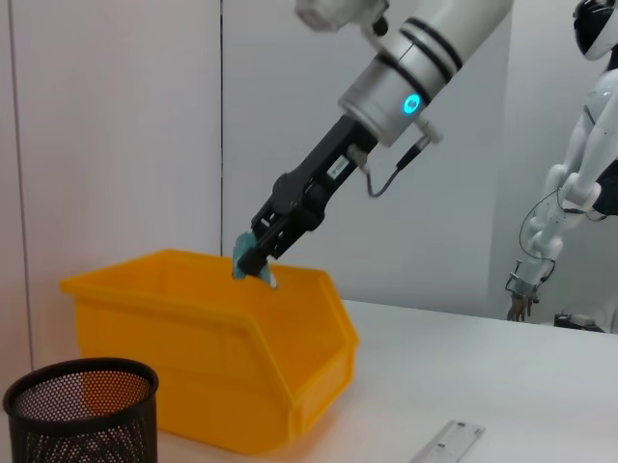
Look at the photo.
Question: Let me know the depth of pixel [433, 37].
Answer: about 43 centimetres

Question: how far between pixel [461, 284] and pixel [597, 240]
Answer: about 152 centimetres

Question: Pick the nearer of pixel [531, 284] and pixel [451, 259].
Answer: pixel [451, 259]

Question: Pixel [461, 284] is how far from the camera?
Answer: about 82 centimetres

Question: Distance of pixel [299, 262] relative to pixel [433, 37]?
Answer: about 50 centimetres

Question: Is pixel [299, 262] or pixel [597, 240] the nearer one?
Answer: pixel [299, 262]

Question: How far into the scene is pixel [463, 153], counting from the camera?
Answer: about 79 centimetres

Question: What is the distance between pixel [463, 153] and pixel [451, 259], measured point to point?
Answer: about 15 centimetres

